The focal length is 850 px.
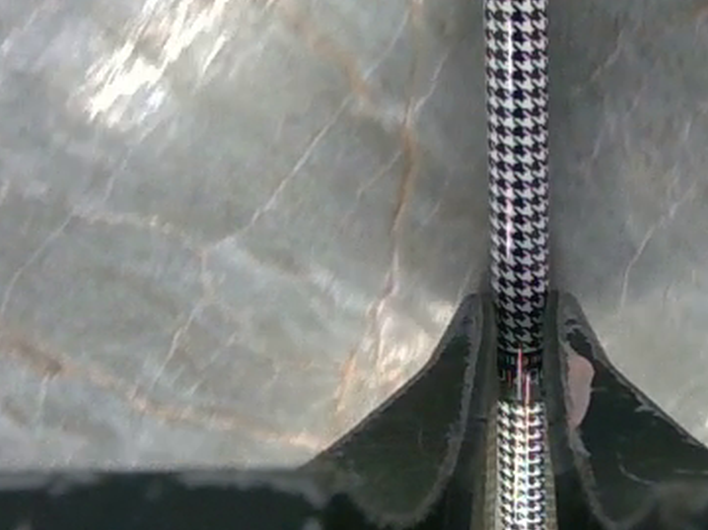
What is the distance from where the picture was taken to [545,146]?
12.8 centimetres

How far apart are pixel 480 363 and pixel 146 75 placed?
0.240 ft

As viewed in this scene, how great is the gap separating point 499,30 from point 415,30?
0.061ft

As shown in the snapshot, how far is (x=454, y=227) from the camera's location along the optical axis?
0.148m

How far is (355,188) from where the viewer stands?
14.7cm

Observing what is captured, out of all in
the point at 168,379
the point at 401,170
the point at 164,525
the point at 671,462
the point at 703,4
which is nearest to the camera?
the point at 164,525

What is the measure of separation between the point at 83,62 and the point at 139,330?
4.9cm

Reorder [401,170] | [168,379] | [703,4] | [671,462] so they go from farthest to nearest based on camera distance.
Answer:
[168,379] → [401,170] → [703,4] → [671,462]

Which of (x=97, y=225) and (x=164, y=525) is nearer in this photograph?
(x=164, y=525)

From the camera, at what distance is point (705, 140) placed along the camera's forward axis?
13.4cm

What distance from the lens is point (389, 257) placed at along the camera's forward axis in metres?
0.152

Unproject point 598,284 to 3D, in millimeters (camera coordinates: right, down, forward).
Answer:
(44, 4, 149)

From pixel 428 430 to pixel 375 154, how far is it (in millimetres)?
65

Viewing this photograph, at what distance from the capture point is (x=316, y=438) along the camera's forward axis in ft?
0.565

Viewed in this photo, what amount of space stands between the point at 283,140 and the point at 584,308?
0.061m

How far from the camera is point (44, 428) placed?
179 millimetres

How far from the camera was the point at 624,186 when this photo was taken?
5.51 inches

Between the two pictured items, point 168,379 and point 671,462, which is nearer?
point 671,462

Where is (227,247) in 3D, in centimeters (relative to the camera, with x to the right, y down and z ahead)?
(-2.1, -0.3, 15.6)

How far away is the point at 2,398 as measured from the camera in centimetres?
17.6

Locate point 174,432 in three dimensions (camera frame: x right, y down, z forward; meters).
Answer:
(-0.033, 0.032, 0.175)

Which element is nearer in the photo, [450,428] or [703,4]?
[450,428]

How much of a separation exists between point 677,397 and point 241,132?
0.094m
